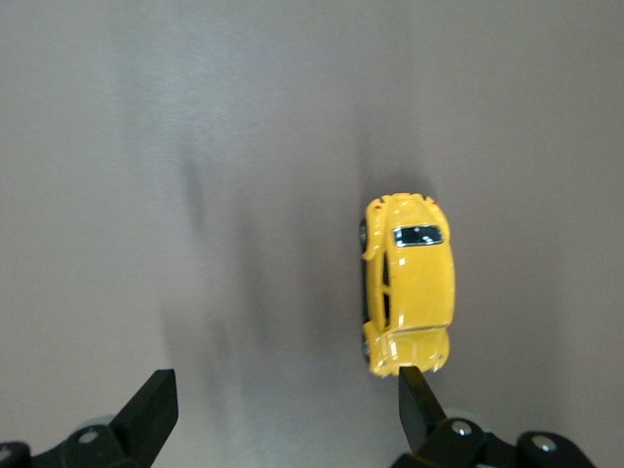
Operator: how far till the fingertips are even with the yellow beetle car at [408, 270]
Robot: 3.1cm
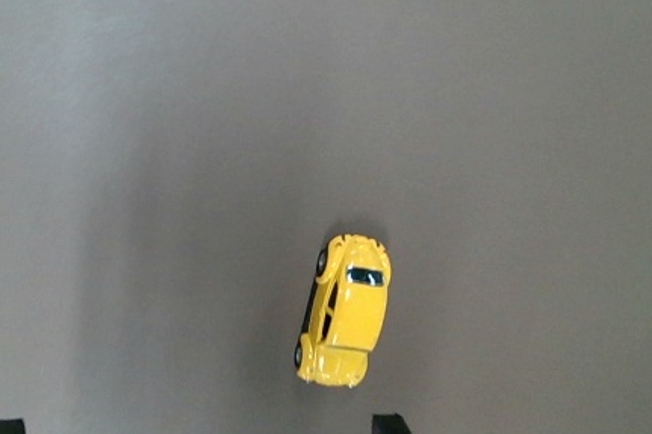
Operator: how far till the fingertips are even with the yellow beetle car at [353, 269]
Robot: 21.2cm
